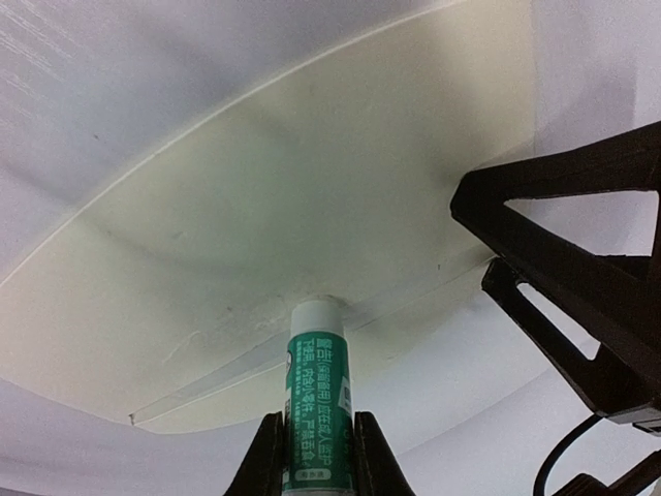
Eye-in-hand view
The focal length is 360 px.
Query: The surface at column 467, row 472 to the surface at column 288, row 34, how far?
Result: Just about 69.1 cm.
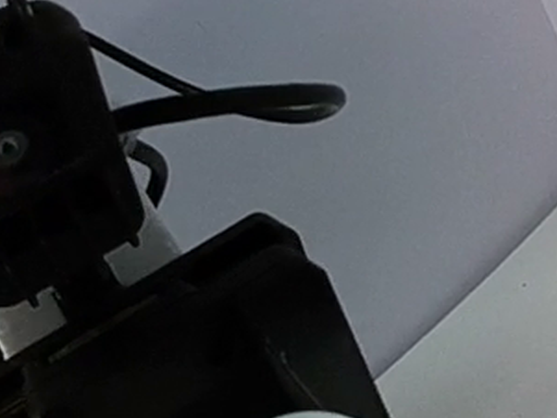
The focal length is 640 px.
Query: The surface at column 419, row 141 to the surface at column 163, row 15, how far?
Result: Just about 31.9 cm.
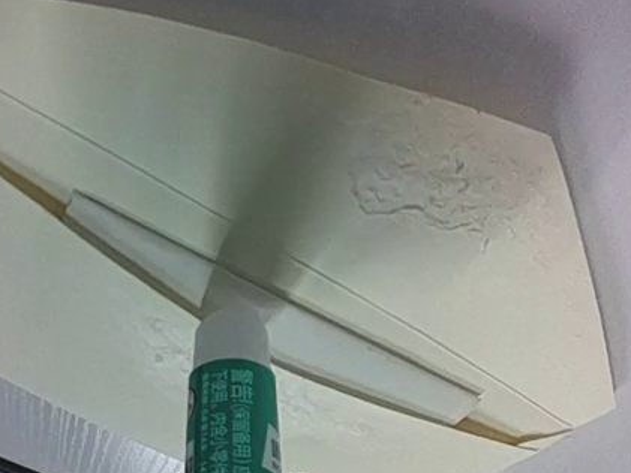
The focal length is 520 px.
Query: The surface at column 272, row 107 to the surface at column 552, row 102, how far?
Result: Just about 5.6 cm.
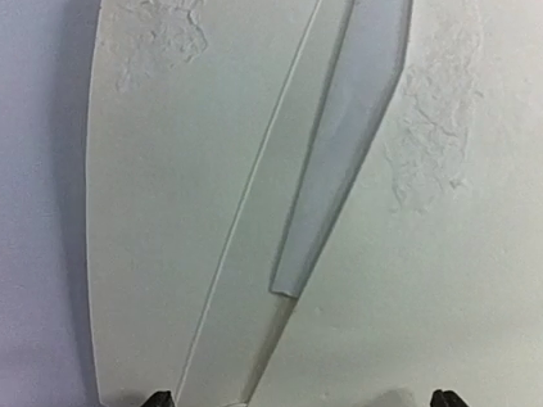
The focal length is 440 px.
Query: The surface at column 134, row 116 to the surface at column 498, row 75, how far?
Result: Just about 10.6 cm.
